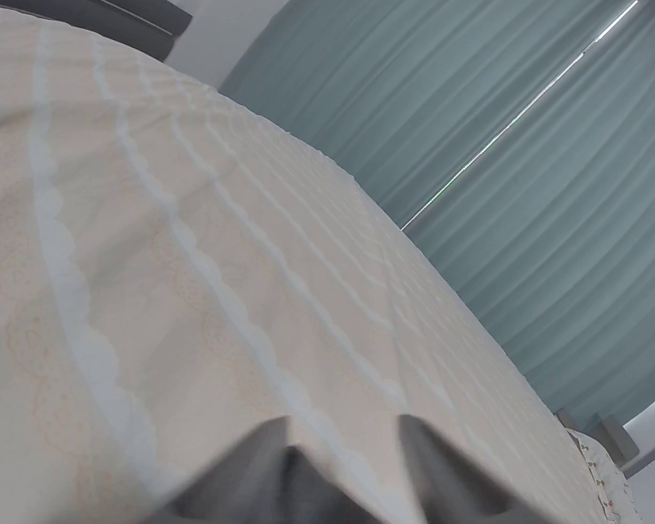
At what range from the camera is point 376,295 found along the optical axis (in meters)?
0.315

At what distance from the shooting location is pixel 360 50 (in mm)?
1361

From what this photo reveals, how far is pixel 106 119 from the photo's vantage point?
0.171 metres

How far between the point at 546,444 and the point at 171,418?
74.0 centimetres

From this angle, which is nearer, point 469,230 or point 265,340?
point 265,340

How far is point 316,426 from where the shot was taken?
0.123 m

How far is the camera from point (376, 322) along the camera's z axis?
263mm

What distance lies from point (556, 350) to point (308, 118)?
6.035 feet

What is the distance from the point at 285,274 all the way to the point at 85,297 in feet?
0.452

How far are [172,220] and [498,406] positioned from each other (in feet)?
1.613

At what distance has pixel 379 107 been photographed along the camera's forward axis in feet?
4.450

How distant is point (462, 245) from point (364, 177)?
23.85 inches

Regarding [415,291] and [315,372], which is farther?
[415,291]

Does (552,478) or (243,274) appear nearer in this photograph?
(243,274)

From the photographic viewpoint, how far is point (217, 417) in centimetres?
9.4

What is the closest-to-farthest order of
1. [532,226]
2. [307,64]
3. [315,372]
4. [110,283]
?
[110,283]
[315,372]
[532,226]
[307,64]

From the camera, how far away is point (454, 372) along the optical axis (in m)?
0.327

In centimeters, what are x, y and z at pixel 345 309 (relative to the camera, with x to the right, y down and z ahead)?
(1.6, 4.1, 23.7)

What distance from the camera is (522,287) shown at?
1.139 meters

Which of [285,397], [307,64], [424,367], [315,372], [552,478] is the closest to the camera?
[285,397]

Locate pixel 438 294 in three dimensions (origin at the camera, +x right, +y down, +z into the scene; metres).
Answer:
(0.276, 0.079, 0.659)

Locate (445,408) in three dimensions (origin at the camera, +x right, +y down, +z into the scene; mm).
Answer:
(113, 140, 231)

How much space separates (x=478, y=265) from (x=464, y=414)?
1142 mm
